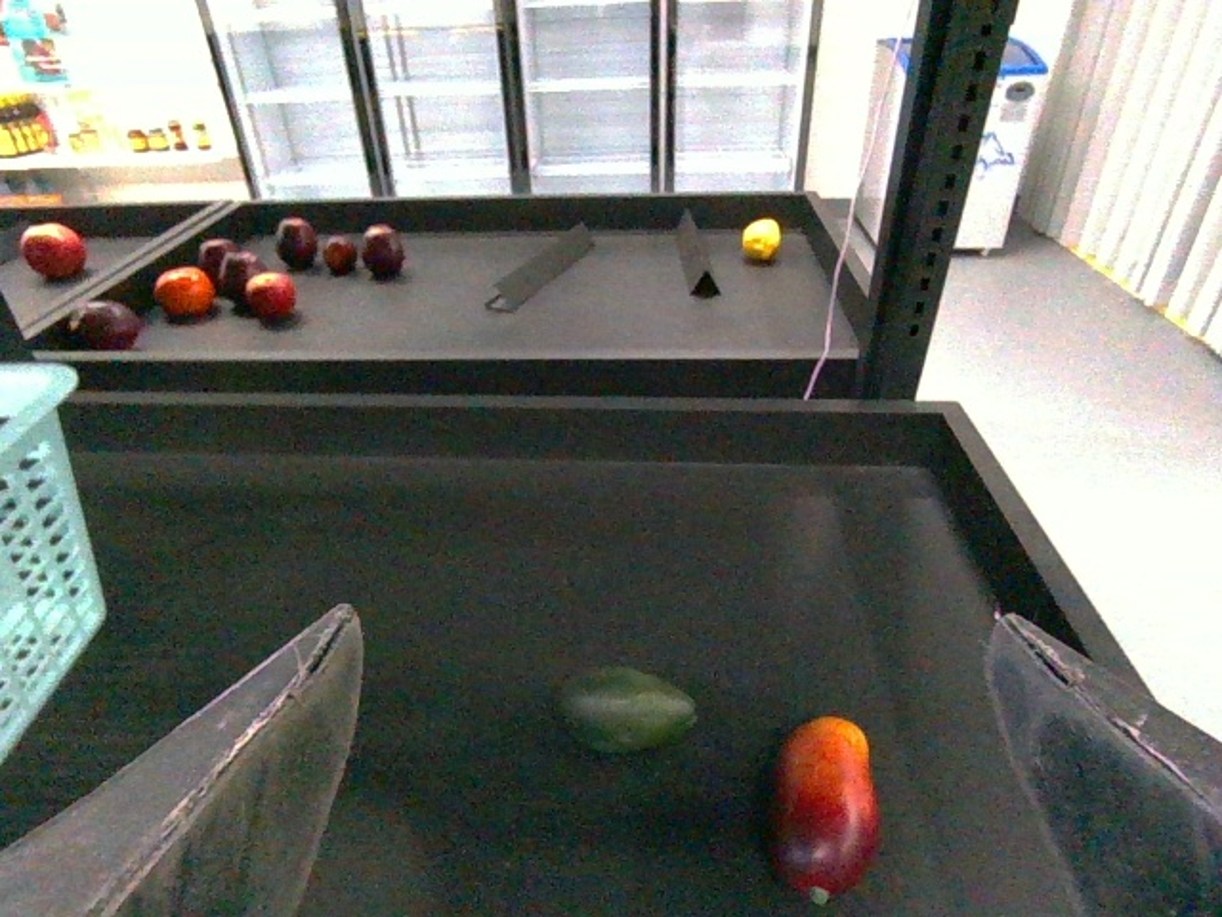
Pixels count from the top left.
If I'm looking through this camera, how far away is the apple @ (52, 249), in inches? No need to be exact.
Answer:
approximately 55in
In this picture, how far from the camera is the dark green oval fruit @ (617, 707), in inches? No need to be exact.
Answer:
approximately 21in
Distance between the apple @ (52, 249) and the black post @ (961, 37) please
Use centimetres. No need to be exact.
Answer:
approximately 154cm
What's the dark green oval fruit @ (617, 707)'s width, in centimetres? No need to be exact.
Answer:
approximately 6cm
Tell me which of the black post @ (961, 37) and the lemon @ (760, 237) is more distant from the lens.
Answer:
the lemon
